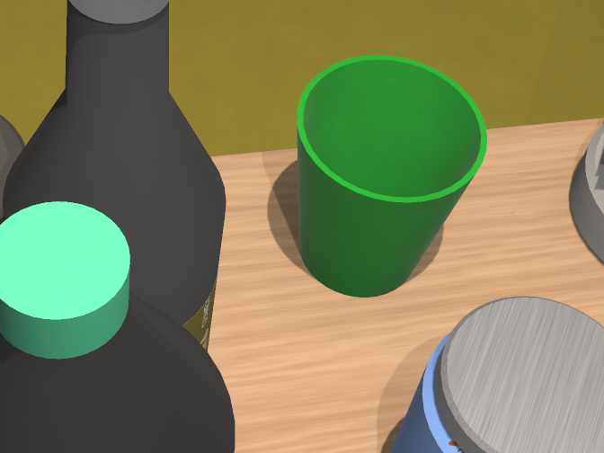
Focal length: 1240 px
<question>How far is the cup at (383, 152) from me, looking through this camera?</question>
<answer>647 millimetres</answer>
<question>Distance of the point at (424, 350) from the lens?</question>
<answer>626 millimetres</answer>
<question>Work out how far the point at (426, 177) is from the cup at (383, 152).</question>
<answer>27 millimetres</answer>
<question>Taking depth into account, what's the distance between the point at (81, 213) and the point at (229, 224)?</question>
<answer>390 millimetres</answer>
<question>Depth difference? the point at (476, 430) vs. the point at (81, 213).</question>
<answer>198 millimetres</answer>
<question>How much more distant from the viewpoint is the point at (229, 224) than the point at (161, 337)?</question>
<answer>359 millimetres</answer>
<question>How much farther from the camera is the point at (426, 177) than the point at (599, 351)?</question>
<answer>145 millimetres</answer>
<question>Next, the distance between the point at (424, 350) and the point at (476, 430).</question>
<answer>161 millimetres</answer>
